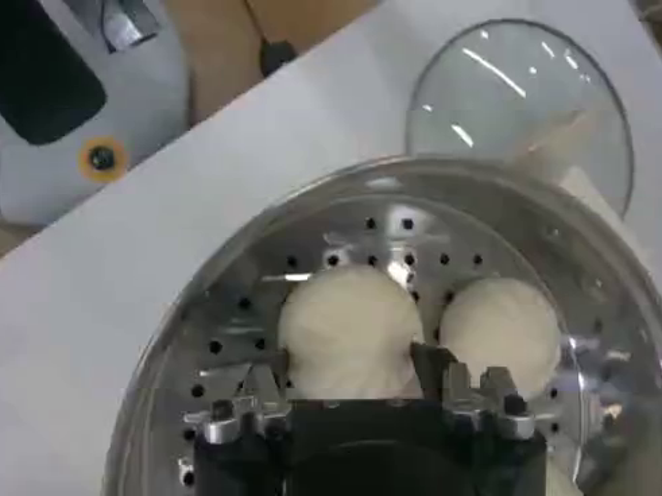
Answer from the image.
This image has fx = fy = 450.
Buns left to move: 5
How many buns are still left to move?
There are 5 buns left to move.

So how far away from us is the baozi near <349, 330> in this picture?
8.3in

How far into the scene is point <658, 147>, counting from the camera?
21.1in

I'd like the distance from the camera to point <337, 55>.
17.8in

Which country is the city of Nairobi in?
Kenya

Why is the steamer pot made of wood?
The steamer isn't wooden; it is shiny metal.

How far is point <189, 146> to the baozi near <349, 330>?
10.5in

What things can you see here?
A metal steamer, white buns, a glass lid, a white table and a black gripper

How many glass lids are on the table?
Just one

